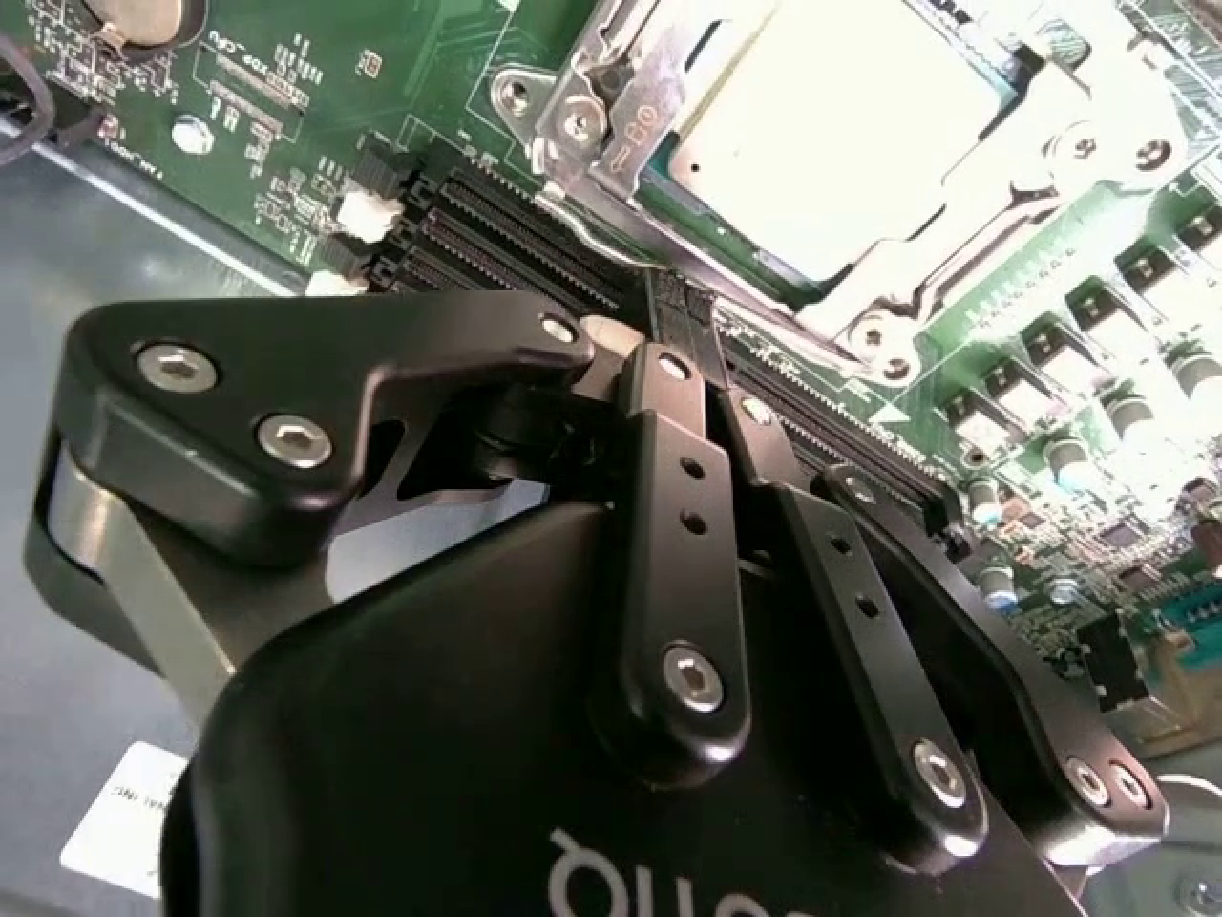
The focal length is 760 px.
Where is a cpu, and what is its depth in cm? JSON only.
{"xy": [841, 127], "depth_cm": 12.6}
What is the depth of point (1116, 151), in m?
0.13
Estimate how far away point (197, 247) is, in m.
0.16
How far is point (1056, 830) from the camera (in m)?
0.09
